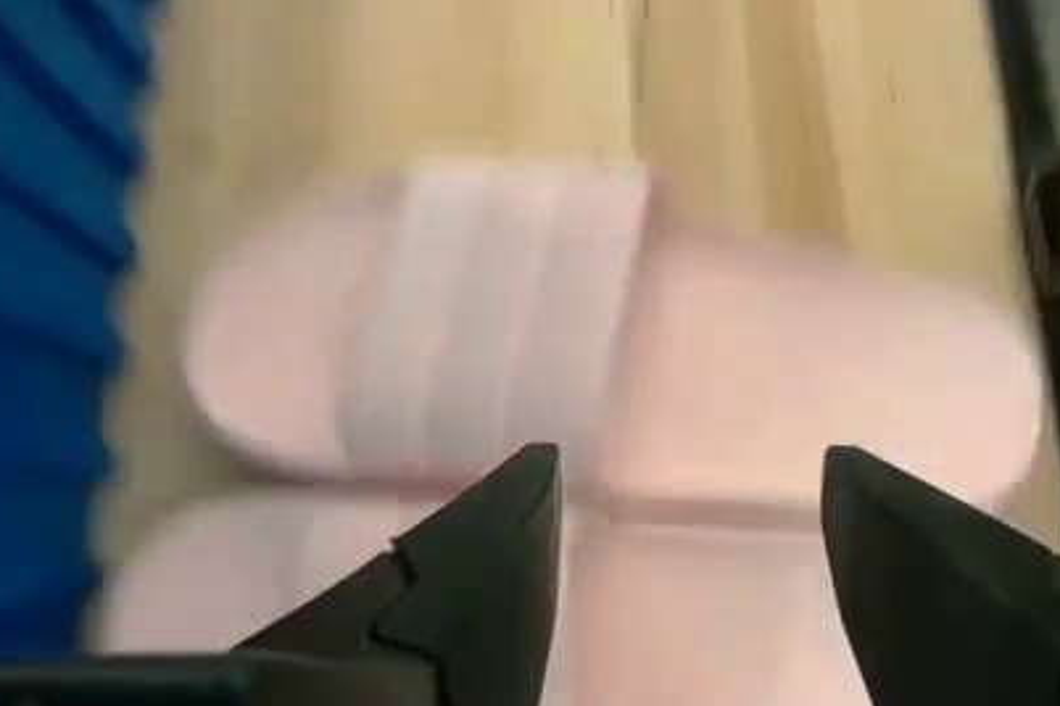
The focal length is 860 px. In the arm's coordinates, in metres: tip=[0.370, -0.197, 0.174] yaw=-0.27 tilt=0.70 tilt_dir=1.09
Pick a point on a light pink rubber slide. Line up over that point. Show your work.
Light pink rubber slide: pixel (478, 309)
Spot straight below the gripper: (559, 564)
Gap right in the picture ~ -0.029 m
Gap up in the picture ~ 0.063 m
Picture right, in the arm's axes = (cos(yaw), sin(yaw)) = (cos(-0.27), sin(-0.27)) = (0.964, -0.267)
Picture up, in the arm's axes = (-sin(yaw), cos(yaw)) = (0.267, 0.964)
Move = gap right * picture right + gap up * picture up = -0.029 * (0.964, -0.267) + 0.063 * (0.267, 0.964) = (-0.011, 0.068) m
Goal = tip + move = (0.370, -0.197) + (-0.011, 0.068) = (0.359, -0.129) m
Length of the move = sqrt((-0.011)**2 + 0.068**2) = 0.069 m
Lined up already (within 0.02 m)? 0.069 >= 0.02, so no
